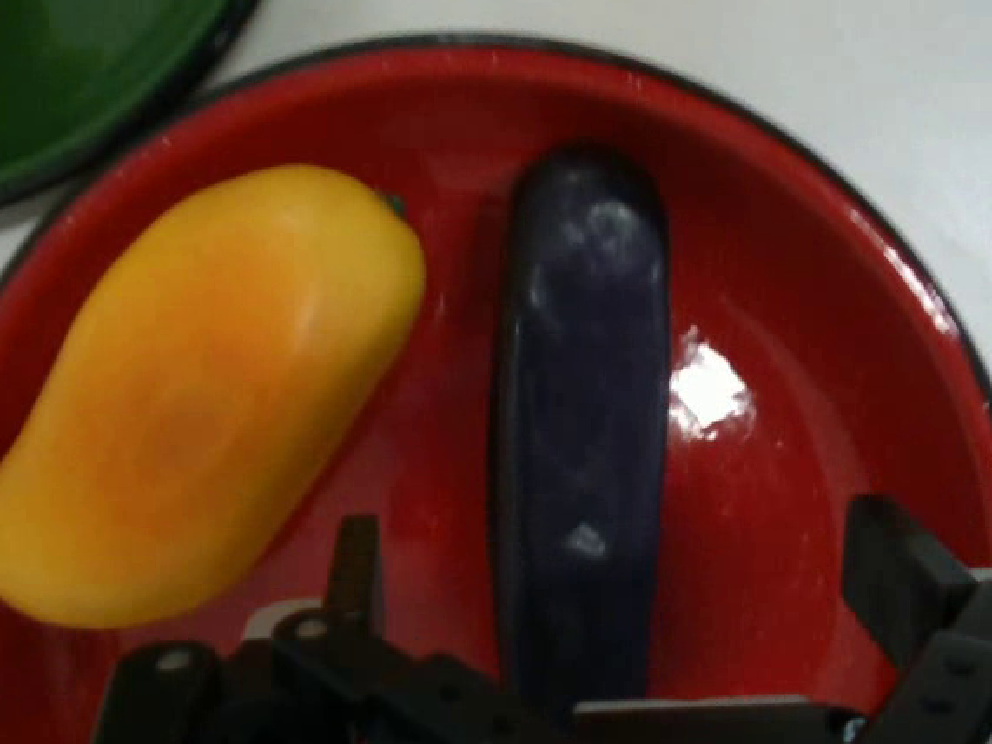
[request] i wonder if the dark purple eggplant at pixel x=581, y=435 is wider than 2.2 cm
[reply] yes
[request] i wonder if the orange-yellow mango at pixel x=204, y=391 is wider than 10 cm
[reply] no
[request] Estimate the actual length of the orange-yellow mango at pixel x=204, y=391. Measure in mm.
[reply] 110
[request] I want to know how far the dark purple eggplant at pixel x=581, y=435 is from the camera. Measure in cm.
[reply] 21.9
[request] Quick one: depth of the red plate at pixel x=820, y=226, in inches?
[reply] 8.8
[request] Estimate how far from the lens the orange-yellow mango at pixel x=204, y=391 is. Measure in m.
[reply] 0.209
